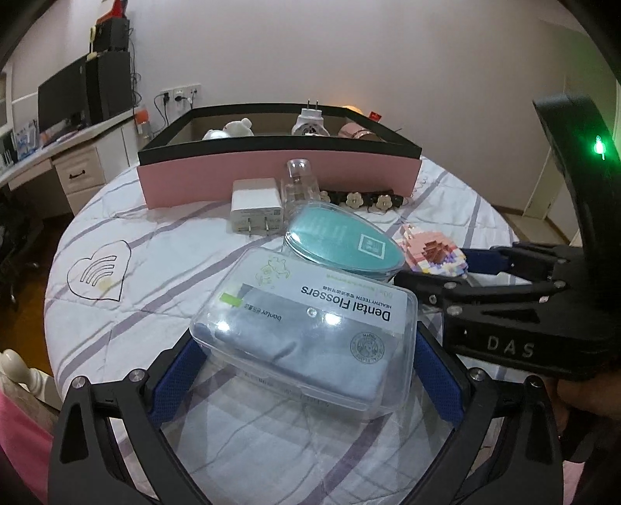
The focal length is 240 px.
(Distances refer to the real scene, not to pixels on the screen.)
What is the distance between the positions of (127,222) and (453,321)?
24.3 centimetres

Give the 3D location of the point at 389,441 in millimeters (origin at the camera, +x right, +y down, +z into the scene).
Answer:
(37, 82, 77)

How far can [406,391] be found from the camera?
2.96 inches

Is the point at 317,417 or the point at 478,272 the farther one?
the point at 478,272

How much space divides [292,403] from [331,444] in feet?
0.086

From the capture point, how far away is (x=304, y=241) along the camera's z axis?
0.127 m

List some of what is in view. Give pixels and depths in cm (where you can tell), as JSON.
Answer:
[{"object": "white charger plug", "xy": [256, 210], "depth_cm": 17.1}, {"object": "small clear bottle", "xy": [299, 183]}, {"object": "monitor", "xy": [62, 97]}, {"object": "teal oval case", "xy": [342, 245], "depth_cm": 13.1}]

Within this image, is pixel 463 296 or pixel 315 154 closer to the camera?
pixel 463 296

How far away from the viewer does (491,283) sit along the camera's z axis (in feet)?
0.501

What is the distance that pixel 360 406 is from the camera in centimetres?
7.1

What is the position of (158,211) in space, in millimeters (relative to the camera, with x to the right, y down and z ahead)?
(-134, -41, 188)

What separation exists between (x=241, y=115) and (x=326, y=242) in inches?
13.33

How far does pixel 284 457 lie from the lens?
7.2cm

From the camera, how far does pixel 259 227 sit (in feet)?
0.582

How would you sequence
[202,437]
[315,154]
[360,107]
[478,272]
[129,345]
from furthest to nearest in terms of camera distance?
[360,107]
[315,154]
[478,272]
[129,345]
[202,437]

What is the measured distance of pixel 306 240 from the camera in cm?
12.8

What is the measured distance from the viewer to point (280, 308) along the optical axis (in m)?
0.094

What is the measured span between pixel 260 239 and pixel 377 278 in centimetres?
8.8
